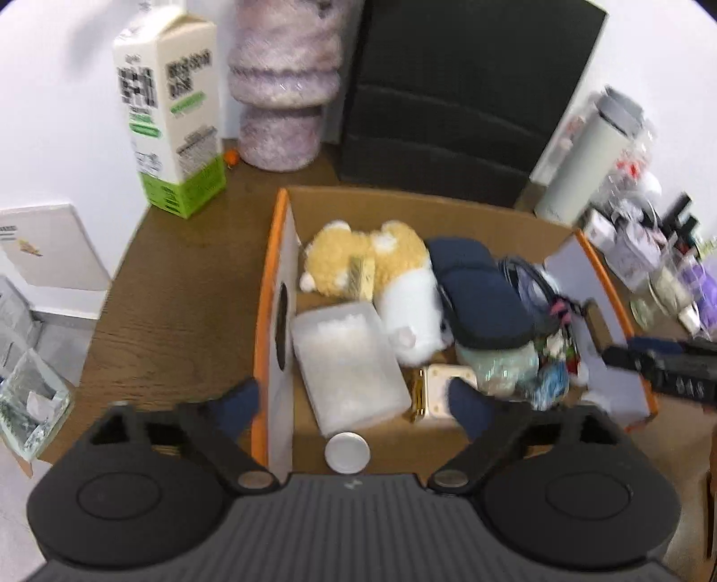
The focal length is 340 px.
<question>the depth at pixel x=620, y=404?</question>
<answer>Its depth is about 9.2 inches.</answer>
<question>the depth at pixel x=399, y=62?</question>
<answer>Its depth is about 11.2 inches.</answer>
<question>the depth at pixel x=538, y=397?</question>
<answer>Its depth is about 8.7 inches.</answer>
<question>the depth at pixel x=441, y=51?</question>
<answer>Its depth is about 10.7 inches.</answer>
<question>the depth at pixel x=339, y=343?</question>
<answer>Its depth is about 8.9 inches.</answer>
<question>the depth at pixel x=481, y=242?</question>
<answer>Its depth is about 13.1 inches.</answer>
